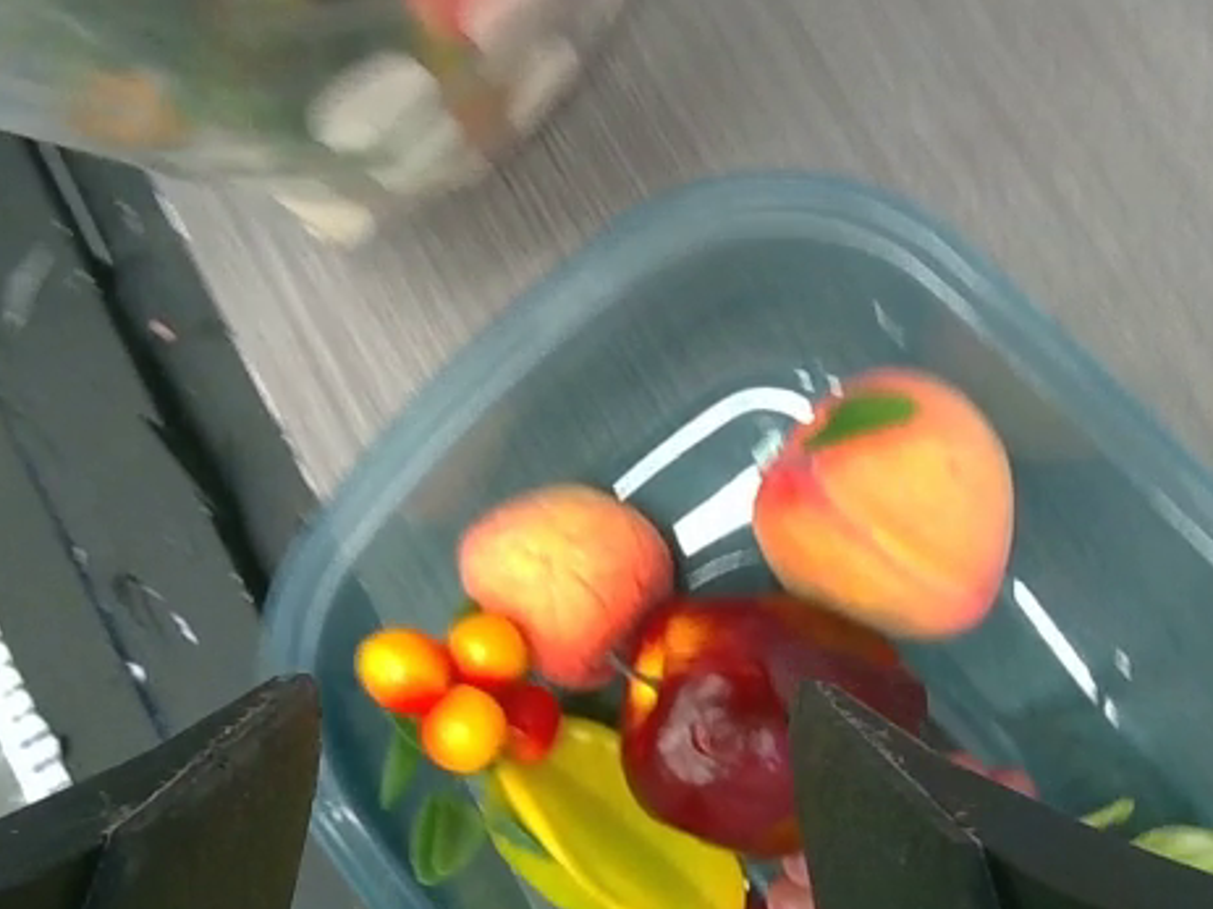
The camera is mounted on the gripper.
Tell me how wide the large peach at (x=881, y=522) is. Round it.
Answer:
Maybe 3 in.
Tell me if the green leaf at (x=449, y=829) is wider than 2 in. Answer yes or no.
Answer:
no
What is the depth value of the large peach at (x=881, y=522)? Round it.
Answer:
11 in, roughly.
